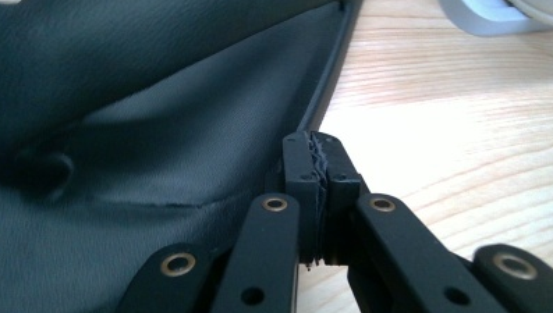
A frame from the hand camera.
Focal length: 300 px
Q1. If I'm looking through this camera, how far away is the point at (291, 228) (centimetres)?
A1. About 6.5 centimetres.

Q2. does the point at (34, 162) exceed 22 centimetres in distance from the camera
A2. No.

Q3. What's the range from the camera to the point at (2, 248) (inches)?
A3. About 3.4 inches.

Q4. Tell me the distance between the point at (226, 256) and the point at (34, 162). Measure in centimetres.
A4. About 7.2 centimetres.

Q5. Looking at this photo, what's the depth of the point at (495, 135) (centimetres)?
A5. About 15.6 centimetres.

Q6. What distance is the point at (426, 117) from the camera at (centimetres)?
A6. About 15.0 centimetres.

